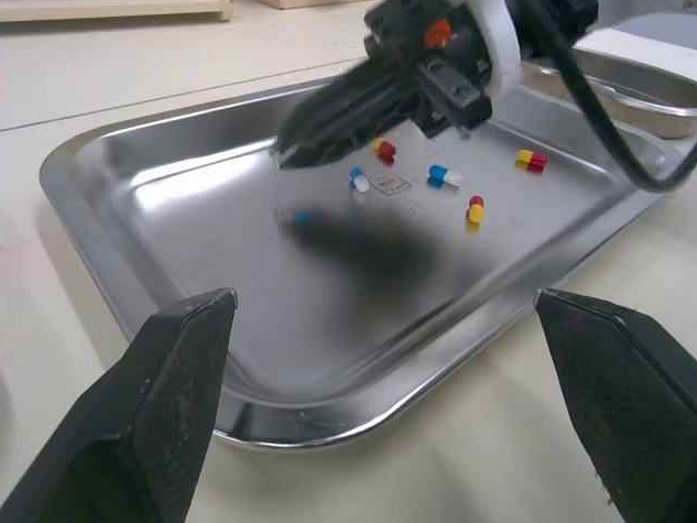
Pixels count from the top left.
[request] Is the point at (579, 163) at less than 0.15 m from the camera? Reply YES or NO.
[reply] NO
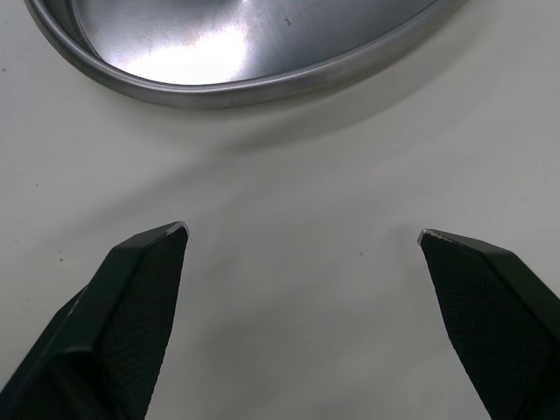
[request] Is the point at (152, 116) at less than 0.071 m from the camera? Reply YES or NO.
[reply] NO
